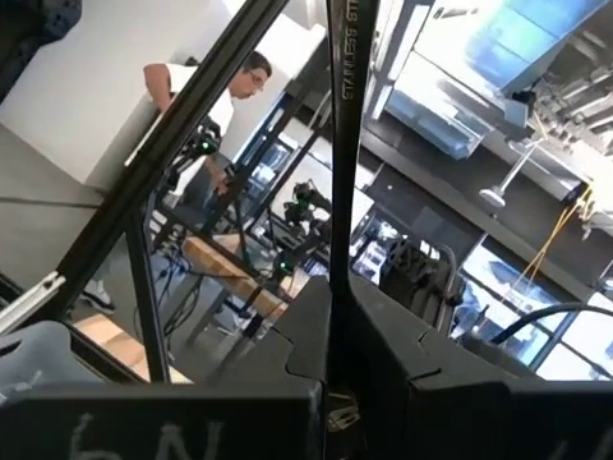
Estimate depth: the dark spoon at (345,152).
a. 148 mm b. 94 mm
b
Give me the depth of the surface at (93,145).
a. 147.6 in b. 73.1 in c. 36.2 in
a
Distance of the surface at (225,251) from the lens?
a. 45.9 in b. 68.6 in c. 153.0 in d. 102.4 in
b
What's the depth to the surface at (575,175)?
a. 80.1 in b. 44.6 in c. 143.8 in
c
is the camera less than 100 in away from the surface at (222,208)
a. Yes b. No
a
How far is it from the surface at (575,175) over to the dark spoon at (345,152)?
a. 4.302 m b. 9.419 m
a
